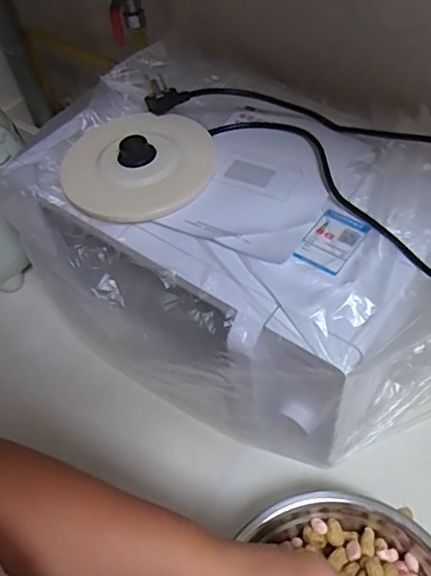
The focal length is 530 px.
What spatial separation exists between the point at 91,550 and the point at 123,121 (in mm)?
404

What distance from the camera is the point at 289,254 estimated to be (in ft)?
1.487

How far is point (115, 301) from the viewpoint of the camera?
484 mm

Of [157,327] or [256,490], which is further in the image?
[256,490]

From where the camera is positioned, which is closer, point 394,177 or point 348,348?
point 348,348

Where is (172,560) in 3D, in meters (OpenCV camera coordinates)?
(-0.027, 0.173, 0.340)

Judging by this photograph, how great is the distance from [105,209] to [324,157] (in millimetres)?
216

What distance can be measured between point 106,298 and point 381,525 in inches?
13.19

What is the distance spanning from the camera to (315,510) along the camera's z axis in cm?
49.6

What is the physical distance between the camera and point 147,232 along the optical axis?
490 millimetres

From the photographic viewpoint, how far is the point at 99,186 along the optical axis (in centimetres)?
50.3

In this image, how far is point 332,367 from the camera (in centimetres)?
40.0

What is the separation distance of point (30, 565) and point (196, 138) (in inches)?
15.17

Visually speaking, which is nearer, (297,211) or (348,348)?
(348,348)

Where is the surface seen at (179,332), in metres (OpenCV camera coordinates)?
(-0.030, 0.037, 0.454)

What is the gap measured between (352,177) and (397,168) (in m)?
0.043

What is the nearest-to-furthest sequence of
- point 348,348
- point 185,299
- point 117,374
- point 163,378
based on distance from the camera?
point 348,348 < point 185,299 < point 163,378 < point 117,374

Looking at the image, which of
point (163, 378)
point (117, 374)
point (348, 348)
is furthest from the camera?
point (117, 374)

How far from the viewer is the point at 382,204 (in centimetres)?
47.6

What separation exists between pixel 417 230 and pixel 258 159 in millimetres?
171

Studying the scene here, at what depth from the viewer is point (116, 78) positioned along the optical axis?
1.902 ft

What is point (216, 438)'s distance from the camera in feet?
2.022

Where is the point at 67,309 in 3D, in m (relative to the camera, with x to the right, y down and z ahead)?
(-0.145, 0.021, 0.531)
